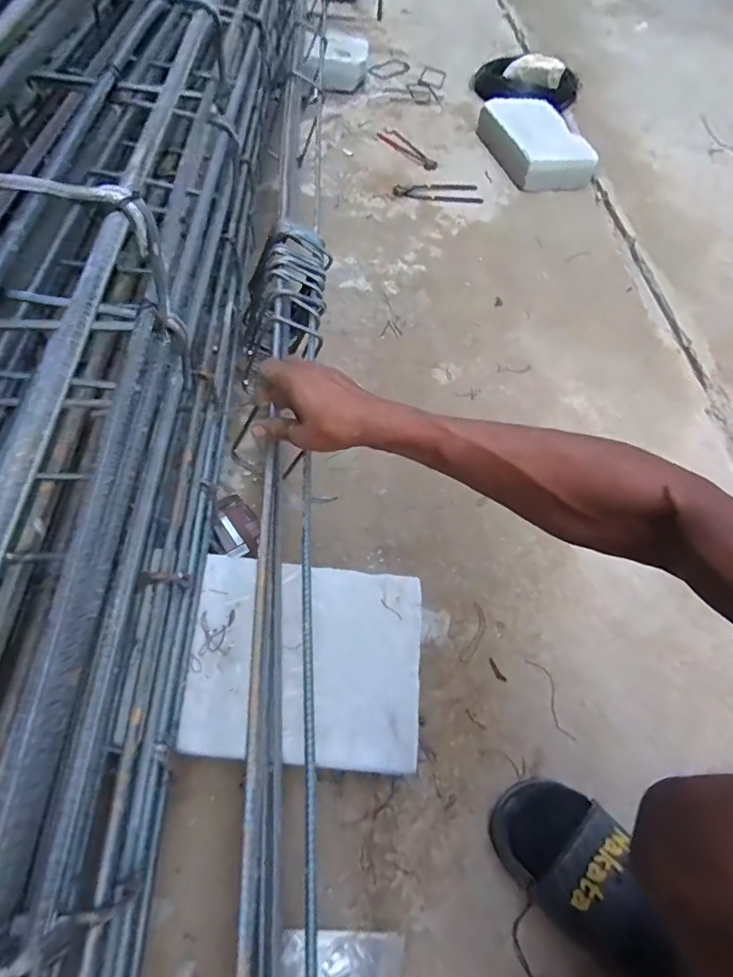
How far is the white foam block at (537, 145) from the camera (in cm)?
126.9
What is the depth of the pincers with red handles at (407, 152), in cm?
128.2
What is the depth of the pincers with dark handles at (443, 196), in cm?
118.2
